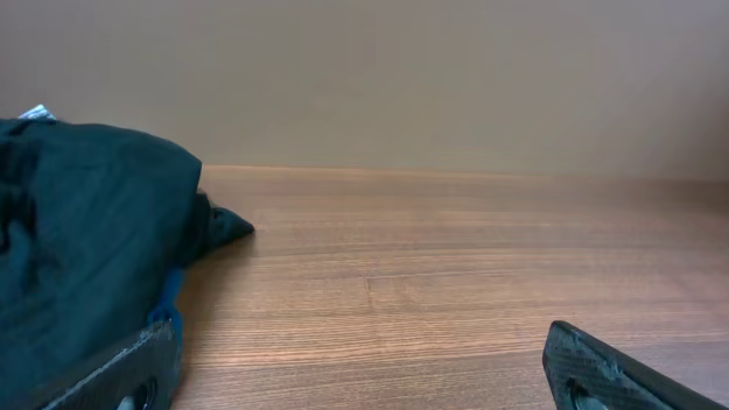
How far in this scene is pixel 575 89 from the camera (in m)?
0.614

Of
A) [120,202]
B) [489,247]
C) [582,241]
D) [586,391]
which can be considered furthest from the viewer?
[582,241]

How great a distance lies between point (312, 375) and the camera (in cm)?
28.4

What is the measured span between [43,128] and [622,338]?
0.574m

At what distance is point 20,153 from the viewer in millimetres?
312

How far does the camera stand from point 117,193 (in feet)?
0.985

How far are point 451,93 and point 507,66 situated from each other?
0.093 metres

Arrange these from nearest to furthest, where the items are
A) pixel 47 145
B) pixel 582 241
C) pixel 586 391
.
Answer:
pixel 586 391 < pixel 47 145 < pixel 582 241

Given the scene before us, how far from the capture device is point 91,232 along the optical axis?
0.902ft

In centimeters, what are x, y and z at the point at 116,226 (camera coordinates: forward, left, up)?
(28.0, 18.5, -1.6)

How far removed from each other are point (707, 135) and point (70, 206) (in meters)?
0.970

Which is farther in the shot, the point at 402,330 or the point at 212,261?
the point at 212,261

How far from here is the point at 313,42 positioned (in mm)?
525

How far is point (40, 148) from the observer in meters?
0.322

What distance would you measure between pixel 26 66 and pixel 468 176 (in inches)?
25.86

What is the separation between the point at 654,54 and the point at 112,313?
0.789 meters

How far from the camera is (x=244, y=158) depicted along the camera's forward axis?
604 mm

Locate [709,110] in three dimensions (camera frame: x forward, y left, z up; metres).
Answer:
(0.671, -0.619, 0.170)

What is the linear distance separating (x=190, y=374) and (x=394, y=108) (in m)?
0.456

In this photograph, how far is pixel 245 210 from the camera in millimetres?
482

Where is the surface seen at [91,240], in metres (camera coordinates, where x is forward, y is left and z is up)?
(0.271, 0.197, -0.026)

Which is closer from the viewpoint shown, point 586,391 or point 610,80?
point 586,391

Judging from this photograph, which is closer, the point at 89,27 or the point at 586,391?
the point at 586,391
